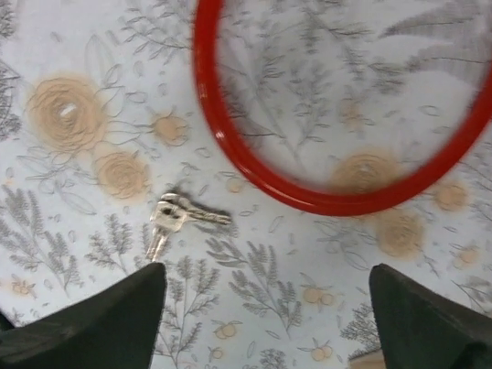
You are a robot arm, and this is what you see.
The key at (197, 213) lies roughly ten centimetres from the fingertips.
